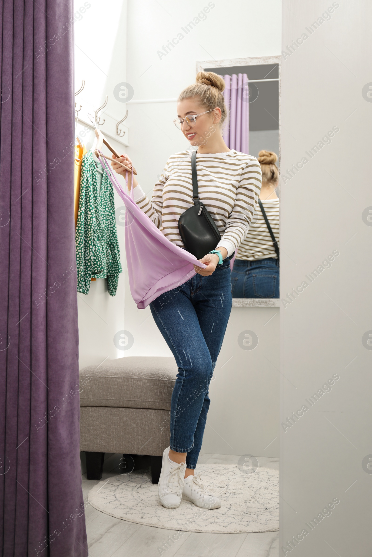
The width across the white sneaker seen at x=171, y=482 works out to 0.3 feet.
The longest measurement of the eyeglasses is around 0.5 feet.
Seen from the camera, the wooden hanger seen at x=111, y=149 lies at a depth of 9.2 feet.
